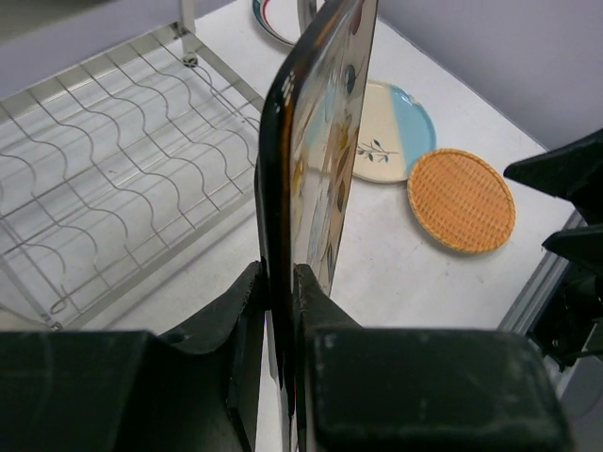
Question: If the rack at [128, 151] were picked up and set down at the woven orange-tan plate at [462, 200], which way would it have moved across the image: left or right?
(A) right (B) left
Answer: A

Question: Is a gripper opening of 0.14 m wide enough to fit around the woven orange-tan plate at [462, 200]?
(A) No (B) Yes
Answer: A

